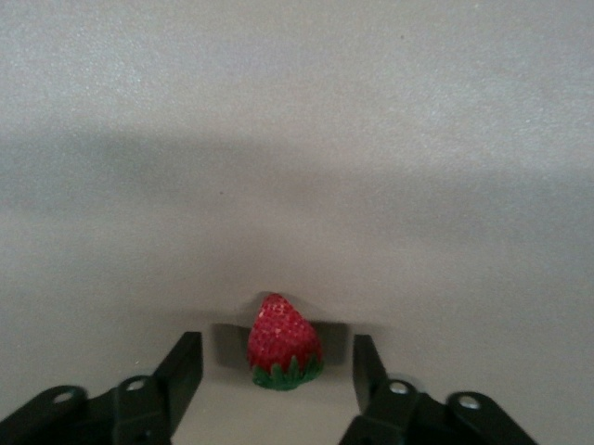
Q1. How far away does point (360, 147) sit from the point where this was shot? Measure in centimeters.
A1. 13.6cm

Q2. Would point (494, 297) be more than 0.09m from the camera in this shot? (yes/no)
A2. yes

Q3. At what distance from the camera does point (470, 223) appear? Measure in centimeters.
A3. 14.2cm

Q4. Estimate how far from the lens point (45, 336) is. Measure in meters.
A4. 0.159m

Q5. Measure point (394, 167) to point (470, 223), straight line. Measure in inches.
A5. 1.5in

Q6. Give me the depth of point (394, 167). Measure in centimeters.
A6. 13.8cm

